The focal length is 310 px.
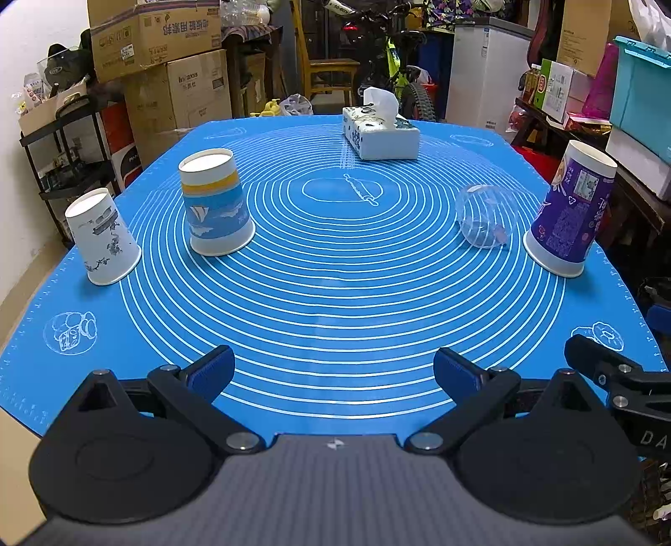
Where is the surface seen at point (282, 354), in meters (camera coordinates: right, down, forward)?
(-0.035, 0.053, 0.199)

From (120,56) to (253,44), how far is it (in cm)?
83.5

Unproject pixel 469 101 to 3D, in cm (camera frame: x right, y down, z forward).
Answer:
(69.2, -89.9, 134.7)

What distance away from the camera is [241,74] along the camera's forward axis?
1170mm

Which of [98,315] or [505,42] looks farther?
[505,42]

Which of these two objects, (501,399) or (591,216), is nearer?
(501,399)

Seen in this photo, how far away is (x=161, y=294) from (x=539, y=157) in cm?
114.7

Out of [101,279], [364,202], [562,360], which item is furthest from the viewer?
[364,202]

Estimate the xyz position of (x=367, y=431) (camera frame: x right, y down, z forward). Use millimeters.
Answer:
(17, 89, 161)

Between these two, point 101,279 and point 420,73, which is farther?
point 420,73

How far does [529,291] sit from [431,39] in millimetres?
2191

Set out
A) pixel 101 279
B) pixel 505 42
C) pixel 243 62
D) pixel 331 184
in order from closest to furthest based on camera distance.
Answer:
1. pixel 101 279
2. pixel 331 184
3. pixel 505 42
4. pixel 243 62

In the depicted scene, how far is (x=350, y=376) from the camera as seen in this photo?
0.617 feet

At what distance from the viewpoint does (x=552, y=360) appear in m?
0.187

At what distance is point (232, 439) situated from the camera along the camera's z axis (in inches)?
2.32

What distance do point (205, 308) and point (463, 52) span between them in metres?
1.832

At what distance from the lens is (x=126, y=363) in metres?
0.186

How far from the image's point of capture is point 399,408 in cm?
17.1

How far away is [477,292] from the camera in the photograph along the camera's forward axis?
0.238 meters

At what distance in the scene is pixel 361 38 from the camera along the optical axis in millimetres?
1270

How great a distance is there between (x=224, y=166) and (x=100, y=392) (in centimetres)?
20.5

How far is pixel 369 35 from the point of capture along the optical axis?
3.976ft

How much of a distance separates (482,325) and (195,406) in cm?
20.5
